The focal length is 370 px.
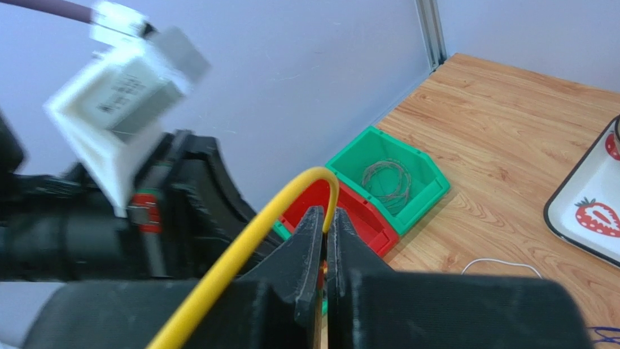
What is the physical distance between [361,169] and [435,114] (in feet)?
0.652

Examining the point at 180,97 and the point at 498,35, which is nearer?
the point at 180,97

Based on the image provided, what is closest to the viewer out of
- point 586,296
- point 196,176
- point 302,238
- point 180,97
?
point 302,238

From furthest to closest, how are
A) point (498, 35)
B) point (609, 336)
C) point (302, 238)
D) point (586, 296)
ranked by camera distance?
point (498, 35), point (586, 296), point (609, 336), point (302, 238)

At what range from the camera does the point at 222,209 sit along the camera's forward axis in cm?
19.1

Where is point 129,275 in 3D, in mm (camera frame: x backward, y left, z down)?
(-182, 89, 49)

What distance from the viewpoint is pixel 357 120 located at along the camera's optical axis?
0.838 meters

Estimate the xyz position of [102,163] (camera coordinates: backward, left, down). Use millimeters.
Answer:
(-152, 85, -5)

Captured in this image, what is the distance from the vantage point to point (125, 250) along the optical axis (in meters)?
0.173

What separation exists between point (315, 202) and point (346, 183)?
0.278ft

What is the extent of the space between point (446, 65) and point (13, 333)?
3.207ft

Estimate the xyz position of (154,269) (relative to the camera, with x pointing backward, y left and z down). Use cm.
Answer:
(-17.6, 7.4, 4.5)

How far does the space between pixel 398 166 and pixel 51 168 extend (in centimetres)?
56.2

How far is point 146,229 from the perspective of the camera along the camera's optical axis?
0.541 ft

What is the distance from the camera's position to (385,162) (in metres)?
0.693

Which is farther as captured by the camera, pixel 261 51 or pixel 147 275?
pixel 261 51

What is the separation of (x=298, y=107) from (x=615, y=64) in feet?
1.789

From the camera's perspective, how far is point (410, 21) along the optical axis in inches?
31.22

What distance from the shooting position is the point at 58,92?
518mm

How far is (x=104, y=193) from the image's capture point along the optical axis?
0.186 metres

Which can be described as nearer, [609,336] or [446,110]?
[609,336]

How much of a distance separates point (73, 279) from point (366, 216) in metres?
0.475

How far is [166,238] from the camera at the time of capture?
16.8cm
